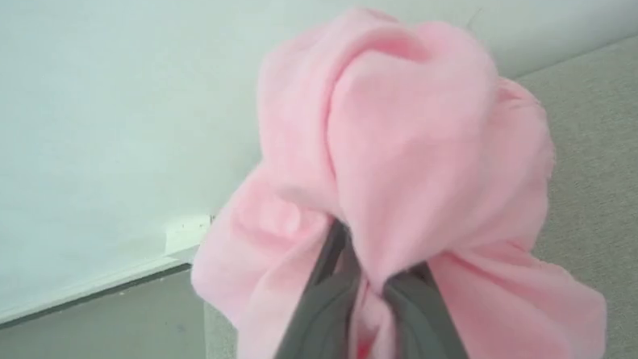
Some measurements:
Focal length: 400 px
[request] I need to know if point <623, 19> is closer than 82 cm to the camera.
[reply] yep
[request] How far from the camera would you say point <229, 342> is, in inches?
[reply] about 14.2 in
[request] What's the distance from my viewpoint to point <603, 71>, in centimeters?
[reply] about 32.9 cm
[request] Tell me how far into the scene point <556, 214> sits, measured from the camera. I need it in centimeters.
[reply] about 28.6 cm
